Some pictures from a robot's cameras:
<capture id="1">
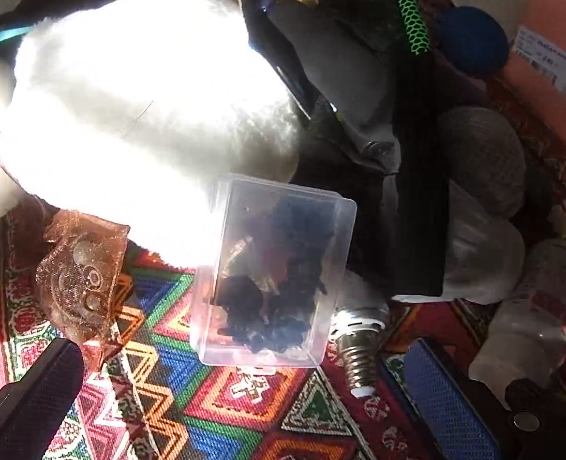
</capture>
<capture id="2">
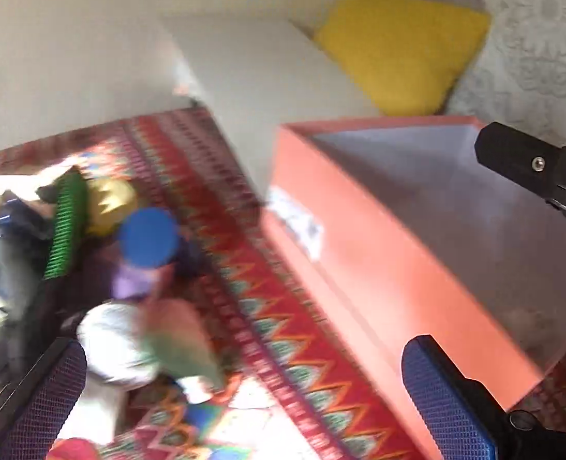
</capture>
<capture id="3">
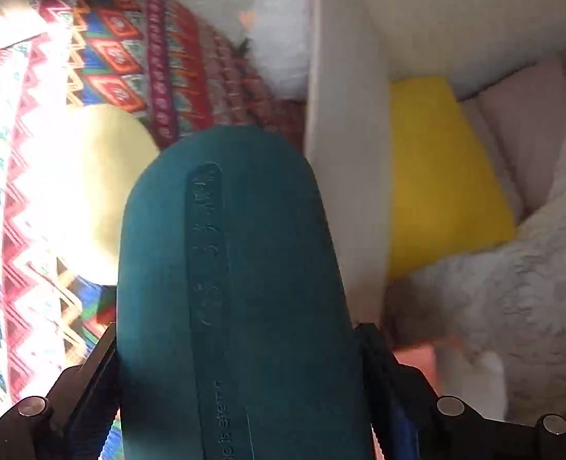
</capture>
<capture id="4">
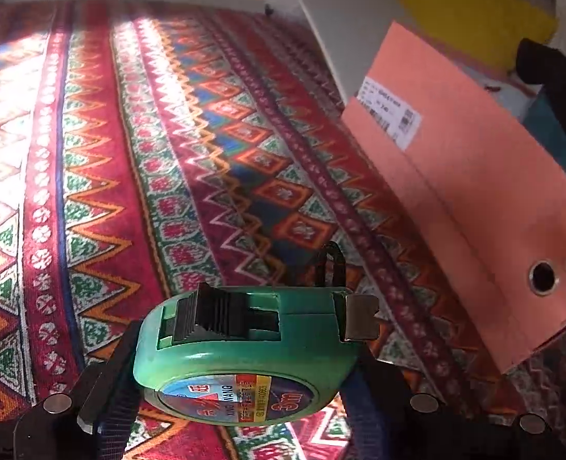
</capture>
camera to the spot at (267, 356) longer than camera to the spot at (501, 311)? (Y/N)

N

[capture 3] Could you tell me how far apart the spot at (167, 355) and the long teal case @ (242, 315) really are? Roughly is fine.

1 in

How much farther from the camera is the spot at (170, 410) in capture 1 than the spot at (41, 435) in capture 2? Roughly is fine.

3 in

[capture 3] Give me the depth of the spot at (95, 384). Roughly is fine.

3 in

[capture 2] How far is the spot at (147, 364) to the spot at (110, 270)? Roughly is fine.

4 in

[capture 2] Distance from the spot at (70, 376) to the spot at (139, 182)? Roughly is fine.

18 in

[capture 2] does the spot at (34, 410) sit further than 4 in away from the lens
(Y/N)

N

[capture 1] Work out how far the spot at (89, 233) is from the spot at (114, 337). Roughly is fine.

2 in

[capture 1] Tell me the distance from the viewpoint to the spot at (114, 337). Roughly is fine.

6 in

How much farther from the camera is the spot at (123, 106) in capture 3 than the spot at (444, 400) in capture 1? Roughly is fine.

6 in

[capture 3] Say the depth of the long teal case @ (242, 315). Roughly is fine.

3 in

